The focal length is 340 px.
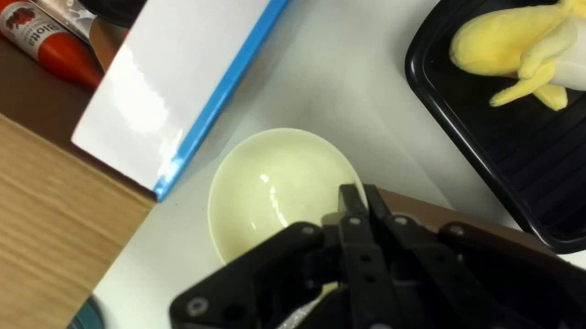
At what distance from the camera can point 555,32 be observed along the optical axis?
239mm

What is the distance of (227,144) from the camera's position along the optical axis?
0.32 meters

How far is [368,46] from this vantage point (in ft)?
1.00

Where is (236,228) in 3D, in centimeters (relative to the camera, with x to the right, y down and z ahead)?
(-3.2, 3.5, 18.6)

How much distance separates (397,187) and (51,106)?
0.27 metres

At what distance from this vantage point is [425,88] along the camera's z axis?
11.03 inches

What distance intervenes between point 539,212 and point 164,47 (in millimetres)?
350

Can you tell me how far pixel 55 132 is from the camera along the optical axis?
0.515 feet

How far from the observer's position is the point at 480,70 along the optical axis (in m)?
0.27

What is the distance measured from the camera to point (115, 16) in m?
0.23

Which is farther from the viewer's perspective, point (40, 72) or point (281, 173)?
point (40, 72)

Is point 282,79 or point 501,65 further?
point 282,79

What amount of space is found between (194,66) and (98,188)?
0.07 meters

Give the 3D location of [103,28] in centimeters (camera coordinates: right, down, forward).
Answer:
(-13.1, -9.4, 23.0)

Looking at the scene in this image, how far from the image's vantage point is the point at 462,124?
0.933 feet

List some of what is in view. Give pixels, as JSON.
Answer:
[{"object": "brown box wall", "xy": [421, 207]}]

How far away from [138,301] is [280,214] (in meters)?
0.24

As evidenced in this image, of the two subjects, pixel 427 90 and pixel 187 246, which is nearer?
pixel 427 90
